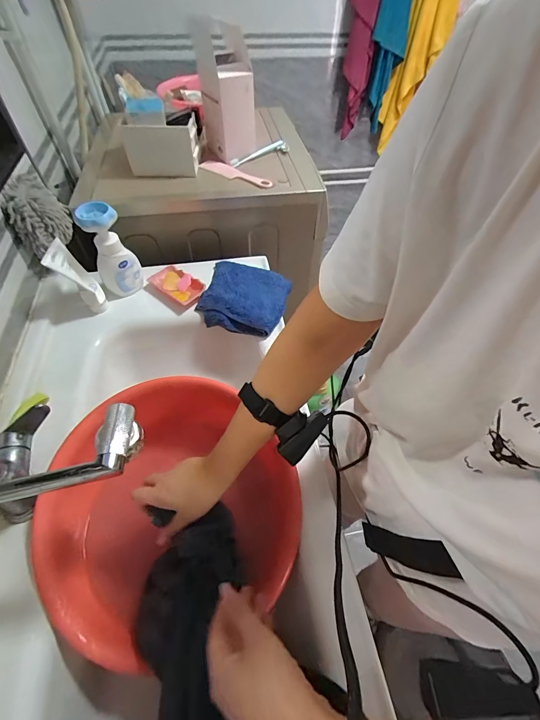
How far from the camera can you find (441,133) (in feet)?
0.585

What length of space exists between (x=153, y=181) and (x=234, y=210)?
19.5 cm

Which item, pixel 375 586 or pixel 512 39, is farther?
pixel 375 586

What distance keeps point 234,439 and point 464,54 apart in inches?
14.68

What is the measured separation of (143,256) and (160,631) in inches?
30.23

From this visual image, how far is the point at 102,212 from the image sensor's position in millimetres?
595

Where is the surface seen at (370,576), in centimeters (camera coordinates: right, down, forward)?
(20.4, 43.4, 66.4)

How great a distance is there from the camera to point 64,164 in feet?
2.696

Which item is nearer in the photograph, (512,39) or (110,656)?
(512,39)

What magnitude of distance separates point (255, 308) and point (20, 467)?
46.6 cm

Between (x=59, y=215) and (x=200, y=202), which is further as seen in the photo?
(x=200, y=202)

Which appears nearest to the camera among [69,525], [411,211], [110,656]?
[411,211]

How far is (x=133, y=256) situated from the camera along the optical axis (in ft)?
2.269

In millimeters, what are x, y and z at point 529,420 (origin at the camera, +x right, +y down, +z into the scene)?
(153, 35, 190)

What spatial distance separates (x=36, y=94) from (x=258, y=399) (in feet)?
2.878

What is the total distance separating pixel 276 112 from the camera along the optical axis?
3.399ft

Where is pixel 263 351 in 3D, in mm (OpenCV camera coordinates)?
(-13, -20, 683)

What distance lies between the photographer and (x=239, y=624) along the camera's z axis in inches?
11.75

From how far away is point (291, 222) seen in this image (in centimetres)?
84.2

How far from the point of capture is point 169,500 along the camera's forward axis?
418 mm

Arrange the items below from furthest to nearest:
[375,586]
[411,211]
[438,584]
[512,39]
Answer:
[375,586] → [438,584] → [411,211] → [512,39]

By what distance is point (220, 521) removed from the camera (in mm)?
432

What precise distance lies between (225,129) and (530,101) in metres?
0.818
